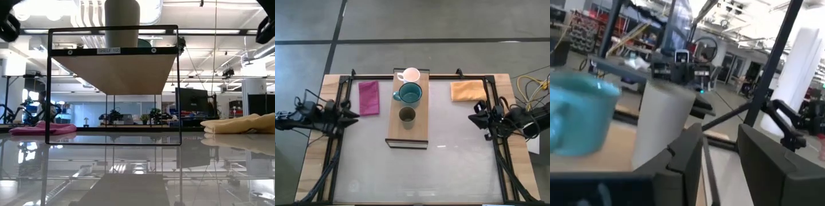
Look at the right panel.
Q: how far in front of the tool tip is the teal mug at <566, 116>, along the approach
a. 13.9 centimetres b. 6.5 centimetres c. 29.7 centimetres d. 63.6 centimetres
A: a
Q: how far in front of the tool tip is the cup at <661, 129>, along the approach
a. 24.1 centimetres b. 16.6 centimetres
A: b
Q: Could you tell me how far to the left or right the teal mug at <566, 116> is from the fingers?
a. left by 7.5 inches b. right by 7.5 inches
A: a
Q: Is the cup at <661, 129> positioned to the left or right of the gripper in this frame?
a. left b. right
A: a
